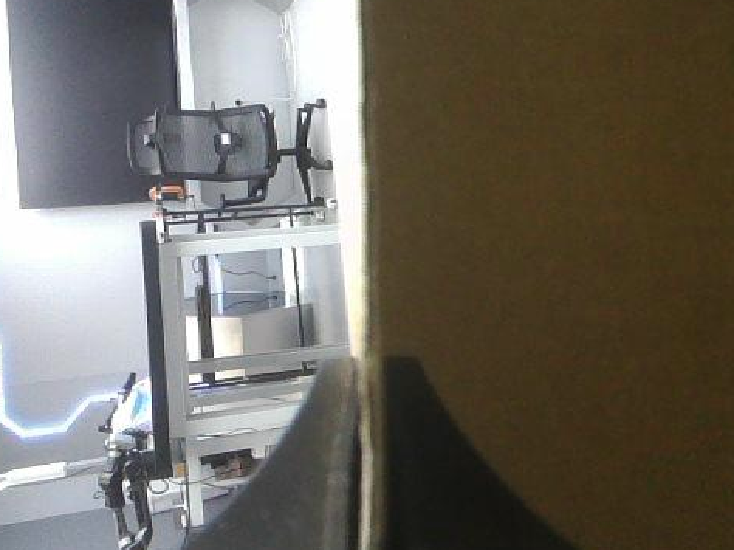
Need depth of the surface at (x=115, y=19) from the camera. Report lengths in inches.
It's roughly 139.9 in from the lens.
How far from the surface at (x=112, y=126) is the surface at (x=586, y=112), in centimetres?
372.3 cm
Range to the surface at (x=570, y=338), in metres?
Approximately 0.160 m.
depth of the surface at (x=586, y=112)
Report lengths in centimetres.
The camera is 15.4 cm from the surface at (x=586, y=112).
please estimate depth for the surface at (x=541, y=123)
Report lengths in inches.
6.1 in from the camera.
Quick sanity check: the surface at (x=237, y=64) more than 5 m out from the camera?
nope
